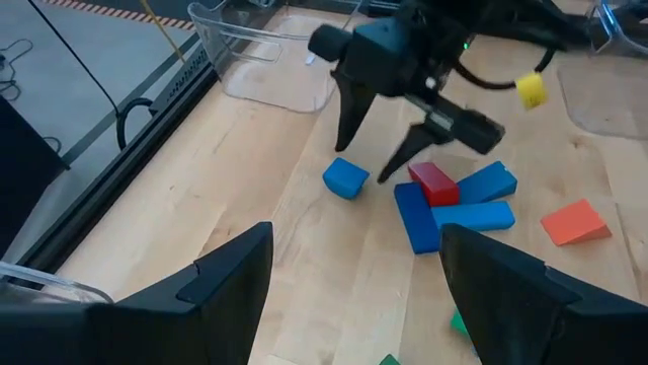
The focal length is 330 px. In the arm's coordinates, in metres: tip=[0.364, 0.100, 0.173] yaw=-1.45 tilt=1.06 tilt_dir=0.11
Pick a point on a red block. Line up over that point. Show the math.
Red block: pixel (439, 187)
Going straight down, the gripper lands: below the image
Offset right in the image: about 0.101 m
Offset up in the image: about 0.150 m
Image right, in the arm's axes = (cos(yaw), sin(yaw)) = (cos(-1.45), sin(-1.45)) = (0.121, -0.993)
Image up, in the arm's axes = (-sin(yaw), cos(yaw)) = (0.993, 0.121)
Move = offset right * image right + offset up * image up = 0.101 * (0.121, -0.993) + 0.150 * (0.993, 0.121) = (0.161, -0.082) m
New position = tip + move = (0.364, 0.100) + (0.161, -0.082) = (0.525, 0.018) m
Distance to move = sqrt(0.161^2 + (-0.082)^2) = 0.181 m
Lined up before the move (within 0.02 m)? 0.181 >= 0.02, so no
